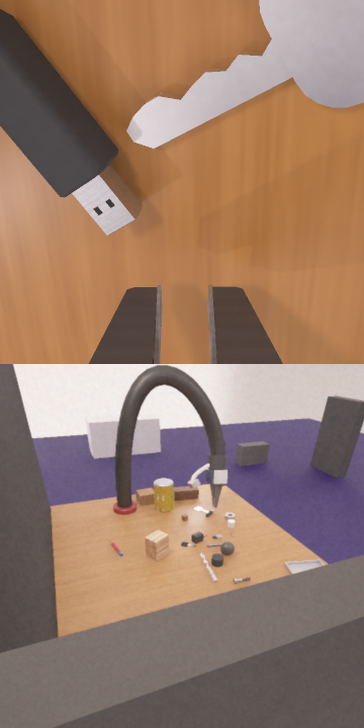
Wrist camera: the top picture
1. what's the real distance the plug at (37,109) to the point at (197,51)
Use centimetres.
3.2 centimetres
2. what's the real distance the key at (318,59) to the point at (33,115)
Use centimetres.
5.2 centimetres
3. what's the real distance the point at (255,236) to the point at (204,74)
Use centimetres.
3.7 centimetres
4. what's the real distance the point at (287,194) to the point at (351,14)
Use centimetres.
3.7 centimetres
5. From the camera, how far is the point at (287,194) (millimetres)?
109 millimetres
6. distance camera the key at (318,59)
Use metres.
0.092 metres
